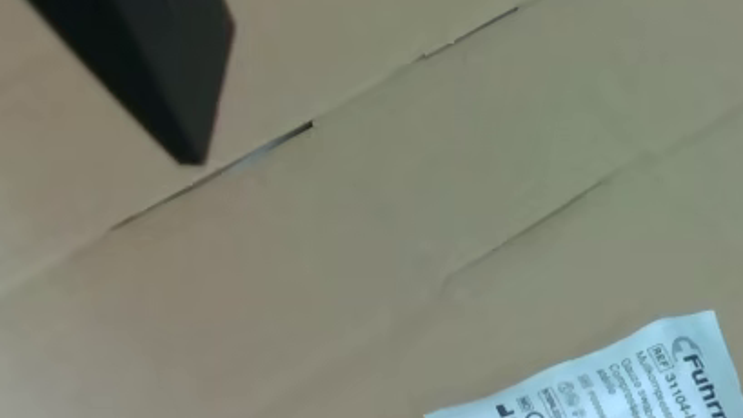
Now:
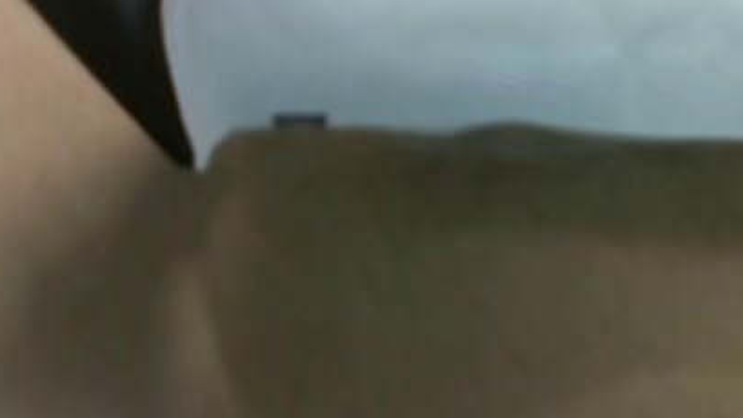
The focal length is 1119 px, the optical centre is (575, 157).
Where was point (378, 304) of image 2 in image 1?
out of view
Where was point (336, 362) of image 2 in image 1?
out of view
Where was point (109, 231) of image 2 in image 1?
out of view
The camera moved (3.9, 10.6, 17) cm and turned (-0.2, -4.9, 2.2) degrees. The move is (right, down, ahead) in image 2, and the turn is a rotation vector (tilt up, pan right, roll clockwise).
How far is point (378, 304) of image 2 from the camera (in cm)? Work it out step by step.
Match in image 1: out of view, so can't triangulate
Depth by eye ≈ 11.0 cm
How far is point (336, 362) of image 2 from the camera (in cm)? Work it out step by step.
Match in image 1: out of view, so can't triangulate
Depth by eye ≈ 10.7 cm
